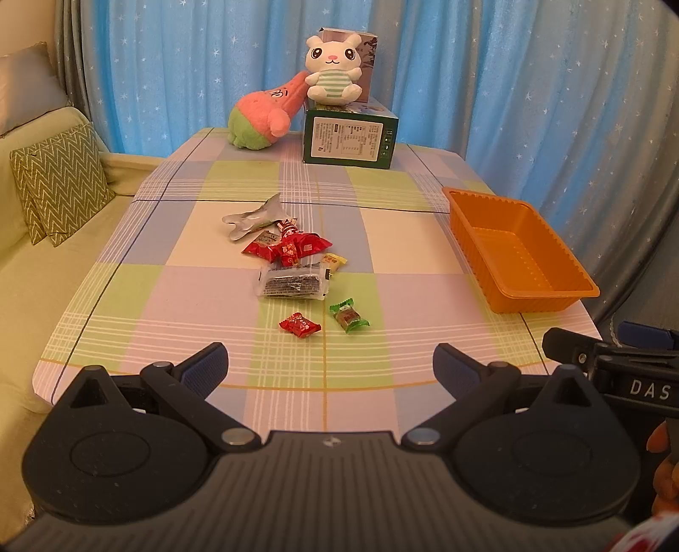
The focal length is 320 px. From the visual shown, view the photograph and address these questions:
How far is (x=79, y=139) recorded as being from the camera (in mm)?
880

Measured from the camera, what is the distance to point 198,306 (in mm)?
361

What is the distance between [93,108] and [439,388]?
165.4 centimetres

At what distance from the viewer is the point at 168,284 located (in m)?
0.380

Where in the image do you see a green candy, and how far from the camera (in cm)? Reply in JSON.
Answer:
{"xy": [349, 316], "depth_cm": 36.0}

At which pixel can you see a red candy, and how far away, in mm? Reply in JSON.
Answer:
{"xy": [299, 325], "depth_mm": 338}

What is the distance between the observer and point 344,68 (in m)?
0.592

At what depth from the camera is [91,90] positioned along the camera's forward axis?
954 mm

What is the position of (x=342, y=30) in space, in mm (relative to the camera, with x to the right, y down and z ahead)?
(27, -577, 611)

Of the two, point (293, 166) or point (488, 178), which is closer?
point (293, 166)

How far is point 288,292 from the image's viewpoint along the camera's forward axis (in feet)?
1.216

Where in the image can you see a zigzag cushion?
(60,178)

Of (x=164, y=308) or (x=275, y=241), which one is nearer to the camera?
(x=164, y=308)

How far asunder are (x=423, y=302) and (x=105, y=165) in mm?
1382

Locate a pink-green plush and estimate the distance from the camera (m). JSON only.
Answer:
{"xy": [263, 114], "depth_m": 0.660}

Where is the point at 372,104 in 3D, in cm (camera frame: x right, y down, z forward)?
(10.6, -42.0, 72.8)

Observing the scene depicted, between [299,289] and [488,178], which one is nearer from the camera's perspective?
[299,289]

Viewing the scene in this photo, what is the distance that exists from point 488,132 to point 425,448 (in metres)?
1.106

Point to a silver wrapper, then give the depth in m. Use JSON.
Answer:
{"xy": [253, 218], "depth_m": 0.475}

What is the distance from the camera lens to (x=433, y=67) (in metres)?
0.825

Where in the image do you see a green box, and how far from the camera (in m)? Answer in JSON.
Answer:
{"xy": [349, 139], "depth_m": 0.661}

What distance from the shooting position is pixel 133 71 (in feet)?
3.088

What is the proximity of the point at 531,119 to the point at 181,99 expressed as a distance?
49.72 inches
